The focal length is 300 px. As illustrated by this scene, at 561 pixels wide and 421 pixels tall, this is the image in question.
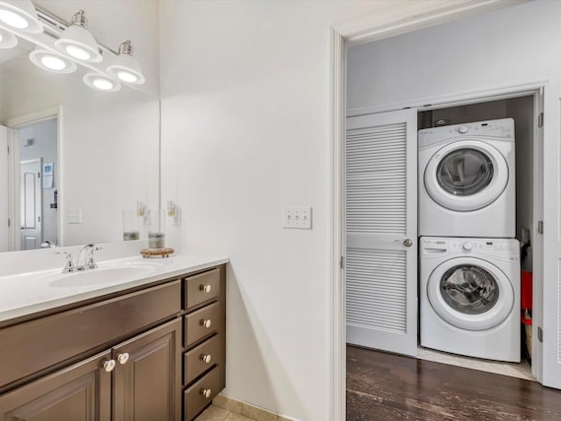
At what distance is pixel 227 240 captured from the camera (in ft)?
5.69

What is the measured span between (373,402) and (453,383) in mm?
635

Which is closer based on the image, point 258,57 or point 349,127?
point 258,57

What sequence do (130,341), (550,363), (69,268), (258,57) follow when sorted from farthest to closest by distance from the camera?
(550,363) > (258,57) > (69,268) > (130,341)

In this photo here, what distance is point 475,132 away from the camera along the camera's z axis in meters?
2.42

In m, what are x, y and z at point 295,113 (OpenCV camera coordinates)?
(0.07, -0.50, 1.56)

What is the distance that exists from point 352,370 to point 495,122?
2173 mm

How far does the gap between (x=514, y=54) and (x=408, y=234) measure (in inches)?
56.8

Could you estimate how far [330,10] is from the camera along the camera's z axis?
4.87ft

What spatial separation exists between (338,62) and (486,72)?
1.50 m

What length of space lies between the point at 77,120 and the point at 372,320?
252cm

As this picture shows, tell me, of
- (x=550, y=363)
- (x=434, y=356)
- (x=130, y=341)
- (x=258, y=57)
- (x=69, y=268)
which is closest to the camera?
(x=130, y=341)

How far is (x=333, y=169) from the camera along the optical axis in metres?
1.46

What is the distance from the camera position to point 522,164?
2.68 meters

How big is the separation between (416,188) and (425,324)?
1.13 m

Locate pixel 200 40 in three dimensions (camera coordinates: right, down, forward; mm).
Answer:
(-487, -1032, 1825)

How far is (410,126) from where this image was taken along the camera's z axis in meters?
2.42

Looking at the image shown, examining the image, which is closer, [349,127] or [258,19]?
[258,19]

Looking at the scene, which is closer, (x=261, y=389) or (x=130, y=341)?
(x=130, y=341)

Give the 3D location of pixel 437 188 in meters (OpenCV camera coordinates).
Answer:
(1.28, -0.18, 2.50)

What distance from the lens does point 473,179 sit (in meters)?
2.47

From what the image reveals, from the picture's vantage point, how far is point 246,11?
5.54 feet

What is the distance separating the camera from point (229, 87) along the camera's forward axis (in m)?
1.73
